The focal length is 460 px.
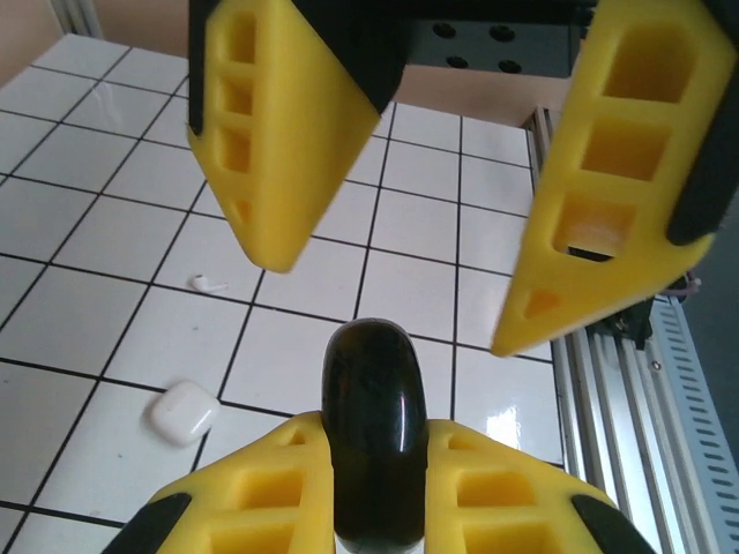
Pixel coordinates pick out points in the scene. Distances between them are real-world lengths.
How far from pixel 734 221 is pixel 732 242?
5.1cm

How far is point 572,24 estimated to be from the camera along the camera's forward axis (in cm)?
10.8

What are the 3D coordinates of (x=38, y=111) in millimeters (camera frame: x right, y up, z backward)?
(-407, 209, -560)

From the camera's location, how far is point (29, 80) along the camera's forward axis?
59.4 centimetres

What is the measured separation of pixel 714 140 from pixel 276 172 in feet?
0.271

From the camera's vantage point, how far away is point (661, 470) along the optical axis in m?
0.396

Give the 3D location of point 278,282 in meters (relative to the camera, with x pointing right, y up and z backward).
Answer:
(-0.089, -0.003, -0.460)

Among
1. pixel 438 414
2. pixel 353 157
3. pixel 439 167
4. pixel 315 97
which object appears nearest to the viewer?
pixel 315 97

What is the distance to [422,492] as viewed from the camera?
0.261 feet

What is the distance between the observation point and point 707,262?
0.562 meters

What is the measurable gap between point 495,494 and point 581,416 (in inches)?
15.73

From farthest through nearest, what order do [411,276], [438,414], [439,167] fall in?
1. [439,167]
2. [411,276]
3. [438,414]

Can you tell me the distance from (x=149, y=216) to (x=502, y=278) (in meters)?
0.389

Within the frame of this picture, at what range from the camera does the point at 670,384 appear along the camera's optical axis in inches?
17.65

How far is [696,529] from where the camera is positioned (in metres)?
0.370

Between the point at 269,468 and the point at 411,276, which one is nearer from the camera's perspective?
the point at 269,468

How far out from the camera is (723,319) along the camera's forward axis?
512 mm

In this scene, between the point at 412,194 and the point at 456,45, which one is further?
the point at 412,194

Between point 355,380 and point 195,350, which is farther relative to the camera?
point 195,350

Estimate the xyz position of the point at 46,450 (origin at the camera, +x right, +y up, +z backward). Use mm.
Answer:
(-242, -129, -341)

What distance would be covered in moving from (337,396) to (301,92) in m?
0.071

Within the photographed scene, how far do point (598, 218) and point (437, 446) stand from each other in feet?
0.157

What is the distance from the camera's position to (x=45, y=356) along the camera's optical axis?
383mm
